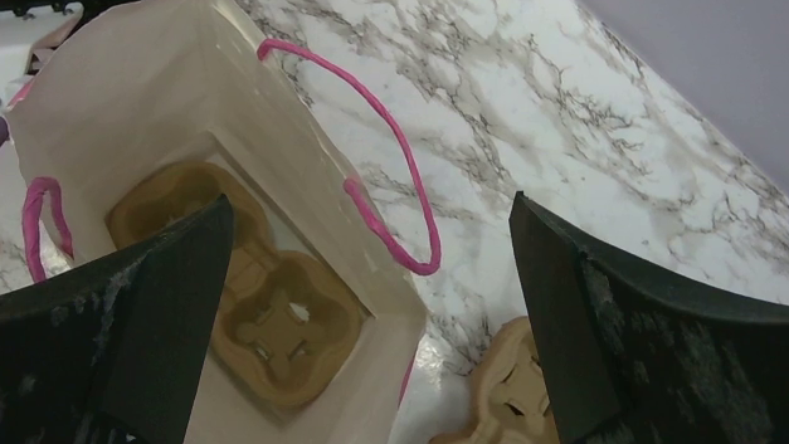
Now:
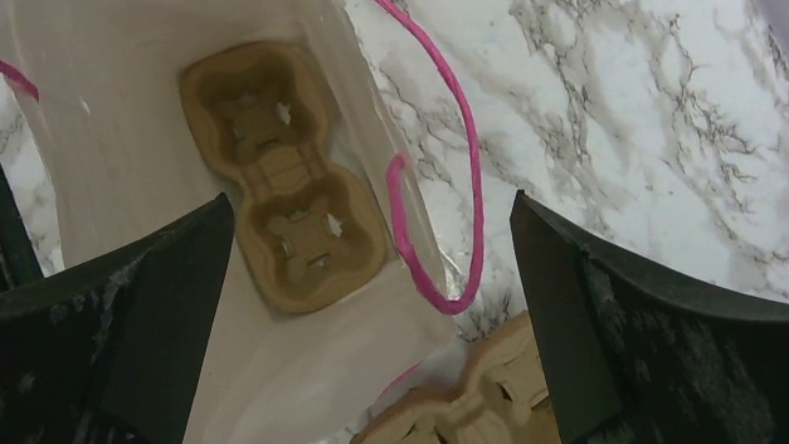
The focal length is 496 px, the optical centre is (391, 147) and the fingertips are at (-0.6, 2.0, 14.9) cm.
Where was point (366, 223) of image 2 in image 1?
[332, 293]
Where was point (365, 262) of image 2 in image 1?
[345, 329]
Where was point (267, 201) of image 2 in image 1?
[233, 309]
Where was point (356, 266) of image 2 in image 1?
[339, 336]
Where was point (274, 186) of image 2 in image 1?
[236, 291]
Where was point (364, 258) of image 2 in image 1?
[342, 326]
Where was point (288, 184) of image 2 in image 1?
[248, 284]
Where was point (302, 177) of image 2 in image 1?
[259, 274]
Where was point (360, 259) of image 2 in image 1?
[339, 330]
